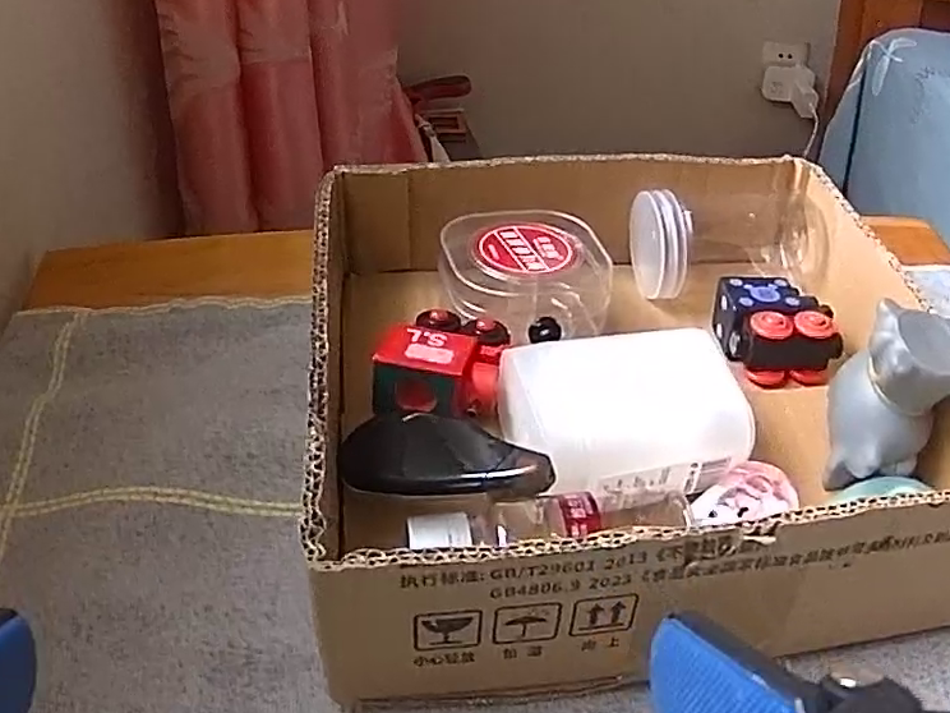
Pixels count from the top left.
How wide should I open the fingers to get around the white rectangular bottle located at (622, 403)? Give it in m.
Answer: It's about 0.088 meters across.
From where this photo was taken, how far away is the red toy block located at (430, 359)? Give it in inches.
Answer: 14.5 inches, roughly.
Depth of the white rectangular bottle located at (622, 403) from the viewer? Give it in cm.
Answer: I'd say 31.3 centimeters.
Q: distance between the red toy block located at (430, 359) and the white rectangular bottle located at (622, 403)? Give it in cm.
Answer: I'd say 8.3 centimeters.
